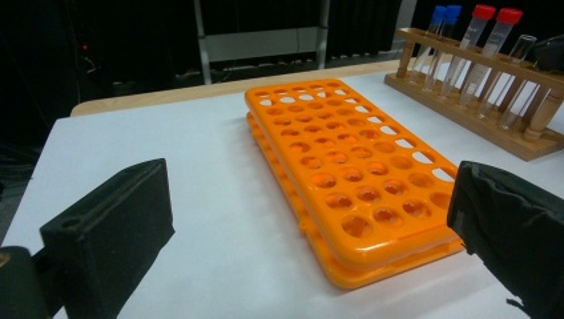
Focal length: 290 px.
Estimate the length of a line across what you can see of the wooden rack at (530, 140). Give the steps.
Actual size ≈ 21.1 cm
Edges: (401, 65), (549, 120)
Apparent size = √((549 − 401)² + (120 − 65)²) = 158 px
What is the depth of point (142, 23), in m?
1.482
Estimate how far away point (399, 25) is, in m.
2.593
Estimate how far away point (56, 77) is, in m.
1.168
